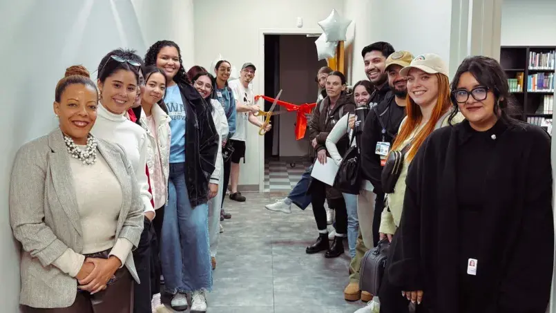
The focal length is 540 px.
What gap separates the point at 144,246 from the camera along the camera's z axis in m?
2.30

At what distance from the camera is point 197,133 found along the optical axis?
128 inches

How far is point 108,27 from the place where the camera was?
121 inches

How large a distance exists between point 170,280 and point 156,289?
36 cm

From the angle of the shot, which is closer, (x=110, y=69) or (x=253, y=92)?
(x=110, y=69)

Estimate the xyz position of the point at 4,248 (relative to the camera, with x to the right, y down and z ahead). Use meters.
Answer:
(-0.85, 0.28, 1.68)

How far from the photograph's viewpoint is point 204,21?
24.7 feet

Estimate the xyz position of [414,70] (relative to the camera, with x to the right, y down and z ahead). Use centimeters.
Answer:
(60, -38, 238)

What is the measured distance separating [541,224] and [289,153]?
9591 mm

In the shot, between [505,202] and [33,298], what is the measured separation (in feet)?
5.06

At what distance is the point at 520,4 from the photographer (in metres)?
7.78

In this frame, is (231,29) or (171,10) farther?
(231,29)

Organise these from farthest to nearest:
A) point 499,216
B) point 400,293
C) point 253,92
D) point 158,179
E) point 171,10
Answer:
point 253,92
point 171,10
point 158,179
point 400,293
point 499,216

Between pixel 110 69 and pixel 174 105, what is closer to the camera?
pixel 110 69

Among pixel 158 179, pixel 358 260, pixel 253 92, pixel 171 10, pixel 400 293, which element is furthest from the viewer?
pixel 253 92

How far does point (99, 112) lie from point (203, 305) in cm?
154

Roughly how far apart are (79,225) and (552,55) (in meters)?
7.85

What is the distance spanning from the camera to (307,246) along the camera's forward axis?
4820 mm

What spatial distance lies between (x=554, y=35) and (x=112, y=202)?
7740mm

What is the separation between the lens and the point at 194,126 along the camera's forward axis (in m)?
3.23

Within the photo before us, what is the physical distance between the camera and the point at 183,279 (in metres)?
3.39

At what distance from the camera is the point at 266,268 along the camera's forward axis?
4207 mm

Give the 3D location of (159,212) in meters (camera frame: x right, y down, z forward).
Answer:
(-0.64, 0.30, 2.93)
